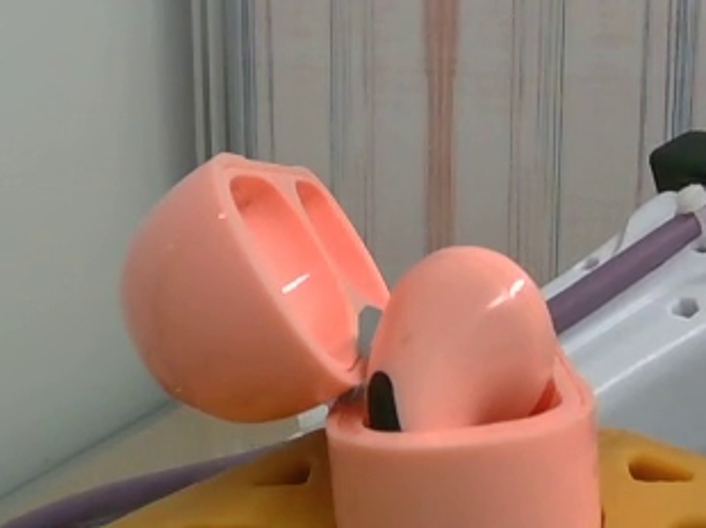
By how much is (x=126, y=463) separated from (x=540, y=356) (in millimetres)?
808

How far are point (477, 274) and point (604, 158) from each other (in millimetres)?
729

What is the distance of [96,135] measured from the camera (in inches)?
35.59

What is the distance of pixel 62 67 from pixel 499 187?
0.426 meters

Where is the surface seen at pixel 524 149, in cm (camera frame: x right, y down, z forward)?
(15.8, -10.5, 80.0)

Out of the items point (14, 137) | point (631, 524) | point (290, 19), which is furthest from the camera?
point (290, 19)

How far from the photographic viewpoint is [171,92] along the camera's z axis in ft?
3.222

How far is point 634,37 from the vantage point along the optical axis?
2.373 feet

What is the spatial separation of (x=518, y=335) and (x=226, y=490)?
0.030 m

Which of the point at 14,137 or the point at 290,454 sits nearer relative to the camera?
the point at 290,454

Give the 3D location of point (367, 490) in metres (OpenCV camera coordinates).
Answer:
(0.001, 0.016, 0.066)

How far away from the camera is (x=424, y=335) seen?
70mm

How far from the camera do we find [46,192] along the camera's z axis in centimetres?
86.7

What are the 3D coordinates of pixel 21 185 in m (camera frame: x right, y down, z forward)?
(-0.297, -0.074, 0.841)

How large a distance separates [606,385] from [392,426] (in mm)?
122

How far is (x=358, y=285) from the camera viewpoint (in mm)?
95

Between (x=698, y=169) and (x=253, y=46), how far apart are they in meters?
0.744

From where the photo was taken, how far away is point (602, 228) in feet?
2.559

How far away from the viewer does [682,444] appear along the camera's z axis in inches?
7.35

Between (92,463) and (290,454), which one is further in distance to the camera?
(92,463)

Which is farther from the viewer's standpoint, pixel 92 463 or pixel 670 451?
pixel 92 463

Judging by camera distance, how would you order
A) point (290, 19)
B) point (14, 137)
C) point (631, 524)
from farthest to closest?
point (290, 19) → point (14, 137) → point (631, 524)

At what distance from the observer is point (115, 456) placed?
33.26 inches
